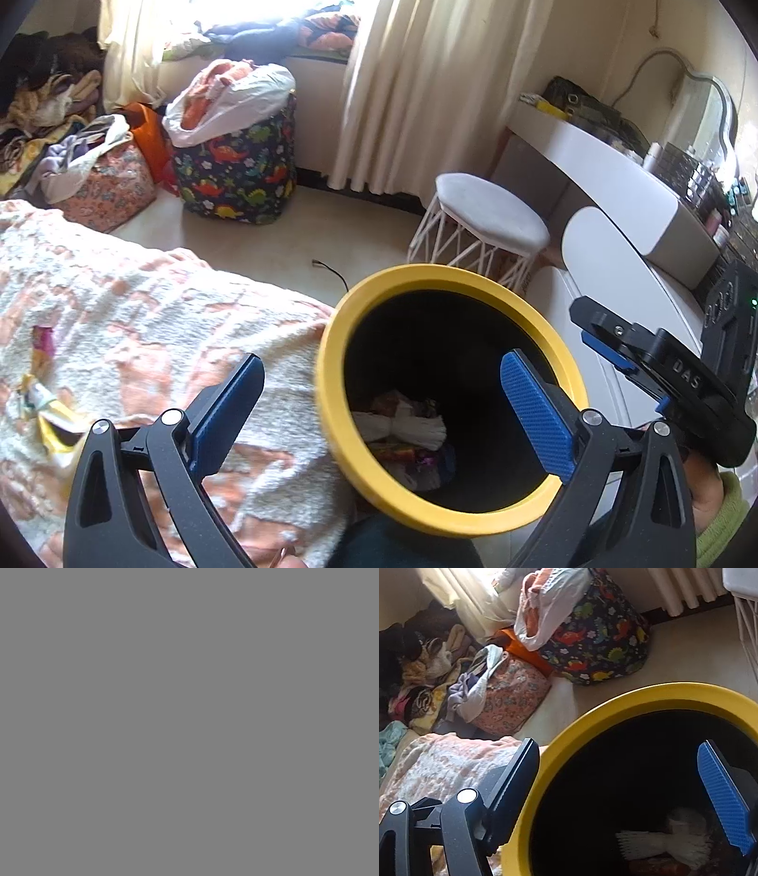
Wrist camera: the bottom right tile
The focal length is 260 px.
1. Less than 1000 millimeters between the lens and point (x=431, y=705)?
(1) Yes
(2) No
(2) No
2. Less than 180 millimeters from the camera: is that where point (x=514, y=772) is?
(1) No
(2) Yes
(2) Yes
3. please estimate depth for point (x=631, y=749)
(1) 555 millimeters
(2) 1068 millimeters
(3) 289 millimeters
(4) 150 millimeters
(3) 289 millimeters
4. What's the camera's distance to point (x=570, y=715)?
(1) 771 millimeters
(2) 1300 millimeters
(2) 1300 millimeters
